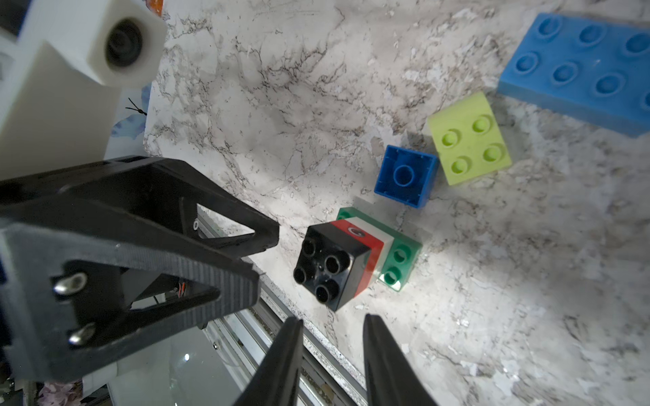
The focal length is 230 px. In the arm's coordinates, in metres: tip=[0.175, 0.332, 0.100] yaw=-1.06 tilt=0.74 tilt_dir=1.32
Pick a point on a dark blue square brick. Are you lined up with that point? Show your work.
Dark blue square brick: at (409, 168)
Going straight down, the gripper lands at: (386, 283)
Error right in the image ~ 0.016 m
Error up in the image ~ 0.071 m
Image right, in the arm's axes = (cos(yaw), sin(yaw)) = (cos(-1.06), sin(-1.06)) = (0.489, -0.872)
Image up, in the arm's axes = (-sin(yaw), cos(yaw)) = (0.872, 0.489)
Move = error right * image right + error up * image up = 0.016 * (0.489, -0.872) + 0.071 * (0.872, 0.489) = (0.070, 0.021) m
Goal = tip + move = (0.175, 0.332) + (0.070, 0.021) = (0.245, 0.353) m
Length of the move = sqrt(0.070**2 + 0.021**2) = 0.073 m
Lined up (within 0.02 m)? 0.073 >= 0.02, so no
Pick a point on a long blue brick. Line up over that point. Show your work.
Long blue brick: at (579, 65)
Going straight down, the gripper lands at: (386, 283)
Error right in the image ~ 0.092 m
Error up in the image ~ 0.110 m
Image right, in the arm's axes = (cos(yaw), sin(yaw)) = (cos(-1.06), sin(-1.06)) = (0.489, -0.872)
Image up, in the arm's axes = (-sin(yaw), cos(yaw)) = (0.872, 0.489)
Move = error right * image right + error up * image up = 0.092 * (0.489, -0.872) + 0.110 * (0.872, 0.489) = (0.141, -0.026) m
Goal = tip + move = (0.175, 0.332) + (0.141, -0.026) = (0.316, 0.306) m
Length of the move = sqrt(0.141**2 + (-0.026)**2) = 0.143 m
Lined up before moving (within 0.02 m)? 0.143 >= 0.02, so no
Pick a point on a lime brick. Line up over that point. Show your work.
Lime brick: at (468, 140)
Going straight down, the gripper lands at: (386, 283)
Error right in the image ~ 0.048 m
Error up in the image ~ 0.084 m
Image right, in the arm's axes = (cos(yaw), sin(yaw)) = (cos(-1.06), sin(-1.06)) = (0.489, -0.872)
Image up, in the arm's axes = (-sin(yaw), cos(yaw)) = (0.872, 0.489)
Move = error right * image right + error up * image up = 0.048 * (0.489, -0.872) + 0.084 * (0.872, 0.489) = (0.097, -0.001) m
Goal = tip + move = (0.175, 0.332) + (0.097, -0.001) = (0.272, 0.331) m
Length of the move = sqrt(0.097**2 + (-0.001)**2) = 0.097 m
Lined up before moving (within 0.02 m)? 0.097 >= 0.02, so no
